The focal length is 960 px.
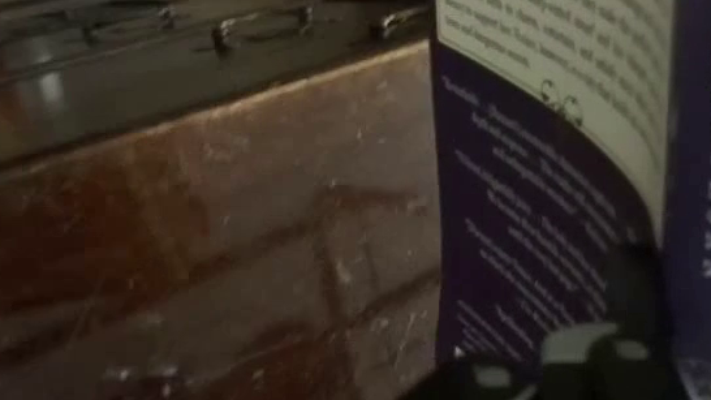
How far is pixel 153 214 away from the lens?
0.319 m

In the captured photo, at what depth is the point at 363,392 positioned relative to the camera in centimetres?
38.5

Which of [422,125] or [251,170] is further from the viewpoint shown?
[422,125]

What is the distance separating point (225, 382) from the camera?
13.54 inches

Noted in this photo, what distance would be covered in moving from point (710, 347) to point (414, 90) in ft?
0.828

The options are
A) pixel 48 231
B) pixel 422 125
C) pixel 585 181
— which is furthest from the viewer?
pixel 422 125

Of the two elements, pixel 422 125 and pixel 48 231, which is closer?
pixel 48 231

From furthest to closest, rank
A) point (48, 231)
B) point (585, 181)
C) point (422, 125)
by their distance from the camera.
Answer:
point (422, 125) → point (48, 231) → point (585, 181)

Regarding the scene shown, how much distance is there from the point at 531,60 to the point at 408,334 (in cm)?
23.6

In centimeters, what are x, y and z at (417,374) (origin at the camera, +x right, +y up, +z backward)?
(2.6, -7.3, -40.2)

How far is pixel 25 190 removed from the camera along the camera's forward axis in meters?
0.297

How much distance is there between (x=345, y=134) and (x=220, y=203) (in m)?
0.056

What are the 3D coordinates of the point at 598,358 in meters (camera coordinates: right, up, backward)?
(0.032, -0.021, -0.122)

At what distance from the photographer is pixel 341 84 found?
36.0cm

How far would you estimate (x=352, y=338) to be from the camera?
377 millimetres

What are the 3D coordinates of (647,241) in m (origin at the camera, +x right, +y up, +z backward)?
(0.048, -0.007, -0.154)

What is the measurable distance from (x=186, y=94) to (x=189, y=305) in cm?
8.0

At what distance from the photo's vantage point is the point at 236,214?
0.337 m

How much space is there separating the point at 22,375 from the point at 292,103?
0.394 feet

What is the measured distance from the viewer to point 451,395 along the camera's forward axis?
11.5 cm

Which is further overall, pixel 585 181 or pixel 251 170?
pixel 251 170

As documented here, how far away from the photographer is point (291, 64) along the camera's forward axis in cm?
38.3
